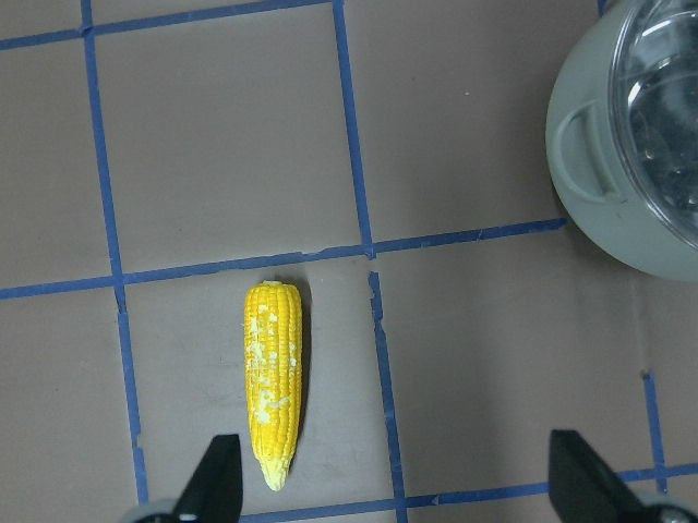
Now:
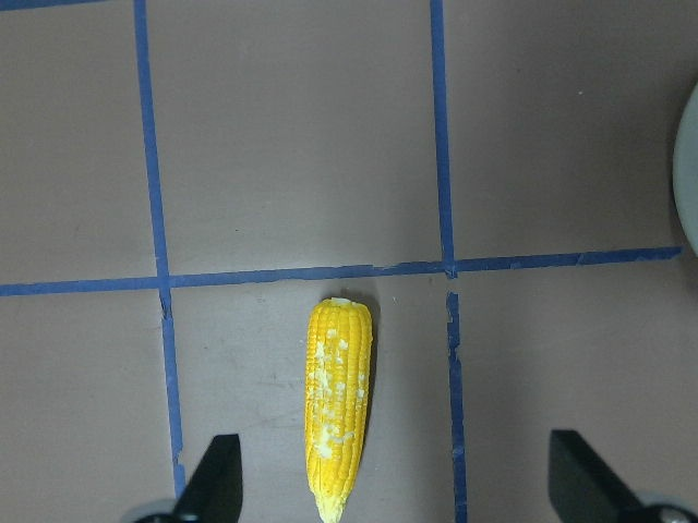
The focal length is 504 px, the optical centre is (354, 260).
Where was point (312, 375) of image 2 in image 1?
[249, 349]
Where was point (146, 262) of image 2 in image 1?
[102, 263]
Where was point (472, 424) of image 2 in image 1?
[400, 389]
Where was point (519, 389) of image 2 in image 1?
[439, 354]
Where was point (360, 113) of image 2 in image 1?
[282, 122]
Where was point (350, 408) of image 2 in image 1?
[283, 375]
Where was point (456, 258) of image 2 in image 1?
[373, 241]
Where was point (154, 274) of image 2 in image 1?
[109, 273]
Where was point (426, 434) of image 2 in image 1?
[360, 401]
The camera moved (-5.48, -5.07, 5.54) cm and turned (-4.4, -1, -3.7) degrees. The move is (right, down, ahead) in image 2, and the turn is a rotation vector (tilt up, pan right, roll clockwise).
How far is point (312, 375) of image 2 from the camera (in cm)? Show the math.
In image 1: (249, 349)
Lens distortion: small
Without the rotation = (249, 349) rotated by (4.4, 1, 3.7) degrees = (255, 303)
Disparity in y = 303 - 375 = -72 px
Pixels from centre = 303 - 260 = 43 px
Depth = (focal length * move down - pixels from centre * move ahead) / disparity = (504 * (-5.07) - 43 * 5.54) / (-72) = (-2555.28 - 238.22) / (-72) = -2793.5 / (-72) = 38.8 cm
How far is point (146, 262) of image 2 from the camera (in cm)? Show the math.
In image 1: (102, 263)
Lens distortion: small
Without the rotation = (102, 263) rotated by (4.4, 1, 3.7) degrees = (114, 208)
Disparity in y = 208 - 262 = -54 px
Pixels from centre = 208 - 260 = -52 px
Depth = (focal length * move down - pixels from centre * move ahead) / disparity = (504 * (-5.07) - (-52) * 5.54) / (-54) = (-2555.28 - (-288.08)) / (-54) = -2267.2 / (-54) = 42.0 cm
